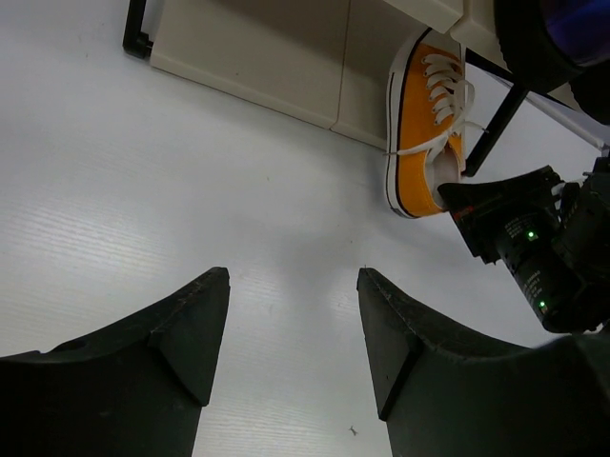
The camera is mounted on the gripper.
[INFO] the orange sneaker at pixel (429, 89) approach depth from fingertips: 32.2 centimetres.
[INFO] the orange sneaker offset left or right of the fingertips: 14.9 centimetres to the right.
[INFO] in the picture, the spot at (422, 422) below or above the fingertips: Below.
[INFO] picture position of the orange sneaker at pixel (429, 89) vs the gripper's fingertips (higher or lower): Higher.
